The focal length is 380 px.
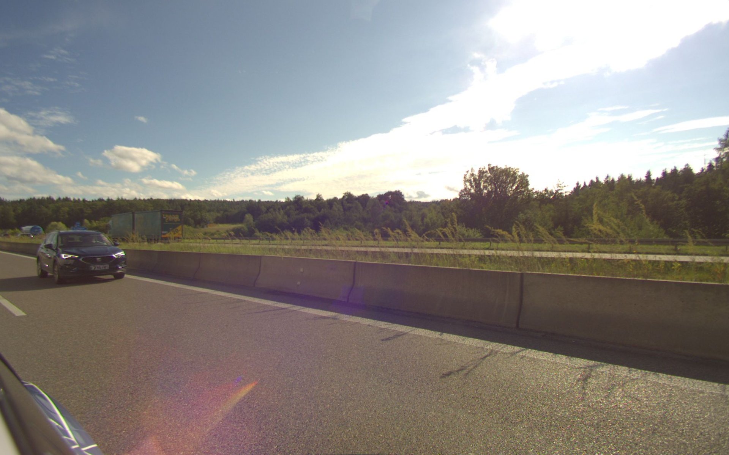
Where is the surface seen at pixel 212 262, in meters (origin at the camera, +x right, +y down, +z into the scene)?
(-4.73, 1.14, 12.20)

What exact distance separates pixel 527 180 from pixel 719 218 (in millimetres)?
26271

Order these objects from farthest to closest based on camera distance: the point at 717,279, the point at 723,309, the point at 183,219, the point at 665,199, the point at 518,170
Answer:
the point at 518,170 > the point at 665,199 > the point at 183,219 > the point at 717,279 > the point at 723,309

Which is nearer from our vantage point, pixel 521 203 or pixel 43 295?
pixel 43 295

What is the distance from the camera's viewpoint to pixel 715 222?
49.5m

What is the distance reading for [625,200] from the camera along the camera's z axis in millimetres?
54291

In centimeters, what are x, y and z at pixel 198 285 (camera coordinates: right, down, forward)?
(-454, 163, 1073)

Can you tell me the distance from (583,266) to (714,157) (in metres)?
87.2

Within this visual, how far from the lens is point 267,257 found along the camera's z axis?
404 inches

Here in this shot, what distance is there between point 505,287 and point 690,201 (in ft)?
212

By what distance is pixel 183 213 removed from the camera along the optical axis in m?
42.9

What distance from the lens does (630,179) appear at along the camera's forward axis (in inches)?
2576

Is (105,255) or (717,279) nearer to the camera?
(717,279)

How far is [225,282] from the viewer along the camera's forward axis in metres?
11.3

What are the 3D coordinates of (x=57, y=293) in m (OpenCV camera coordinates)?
(-7.83, 1.69, 9.83)

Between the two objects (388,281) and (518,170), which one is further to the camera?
(518,170)

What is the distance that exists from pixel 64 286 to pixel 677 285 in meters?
14.3

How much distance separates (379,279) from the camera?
7.73 meters

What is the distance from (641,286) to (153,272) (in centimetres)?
1532

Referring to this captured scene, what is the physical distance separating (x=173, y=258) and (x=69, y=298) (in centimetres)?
509

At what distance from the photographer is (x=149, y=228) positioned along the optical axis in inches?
1773

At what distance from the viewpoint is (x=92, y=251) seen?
1243 cm

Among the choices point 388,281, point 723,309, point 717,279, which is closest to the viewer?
point 723,309
